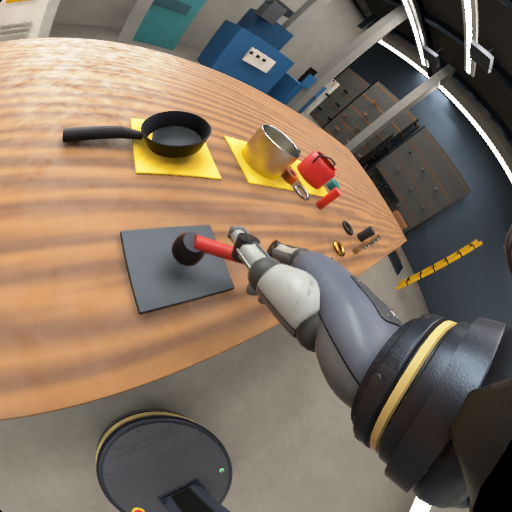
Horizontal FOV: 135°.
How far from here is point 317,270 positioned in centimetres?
11.1

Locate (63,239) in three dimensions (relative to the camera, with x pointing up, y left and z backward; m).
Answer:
(0.018, 0.213, -0.173)

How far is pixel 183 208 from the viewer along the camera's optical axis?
301mm

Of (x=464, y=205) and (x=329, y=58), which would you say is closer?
(x=464, y=205)

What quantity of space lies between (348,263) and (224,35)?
4.960m

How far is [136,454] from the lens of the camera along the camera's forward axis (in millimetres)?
430

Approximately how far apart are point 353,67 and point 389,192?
5585 mm

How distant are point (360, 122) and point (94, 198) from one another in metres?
7.837

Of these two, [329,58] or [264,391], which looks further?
[329,58]

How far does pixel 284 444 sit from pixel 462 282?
281.08 inches

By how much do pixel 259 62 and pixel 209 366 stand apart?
5074 mm

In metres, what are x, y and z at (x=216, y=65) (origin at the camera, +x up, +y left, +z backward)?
(3.711, 0.770, -3.039)

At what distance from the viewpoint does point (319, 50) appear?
4.980 m

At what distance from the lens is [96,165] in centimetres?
23.4

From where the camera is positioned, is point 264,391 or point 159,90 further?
point 264,391

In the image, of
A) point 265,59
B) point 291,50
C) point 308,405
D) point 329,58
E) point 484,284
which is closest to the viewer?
point 308,405

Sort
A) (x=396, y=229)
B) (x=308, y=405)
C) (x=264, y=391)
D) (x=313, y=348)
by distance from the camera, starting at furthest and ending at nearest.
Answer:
(x=396, y=229), (x=308, y=405), (x=264, y=391), (x=313, y=348)

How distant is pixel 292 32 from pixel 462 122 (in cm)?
570.2

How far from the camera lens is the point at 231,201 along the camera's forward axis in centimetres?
37.5

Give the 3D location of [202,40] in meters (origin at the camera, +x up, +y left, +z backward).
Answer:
(5.919, 1.469, -3.734)

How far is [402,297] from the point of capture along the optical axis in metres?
3.692

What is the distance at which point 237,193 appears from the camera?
0.396m

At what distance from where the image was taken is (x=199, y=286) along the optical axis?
253mm
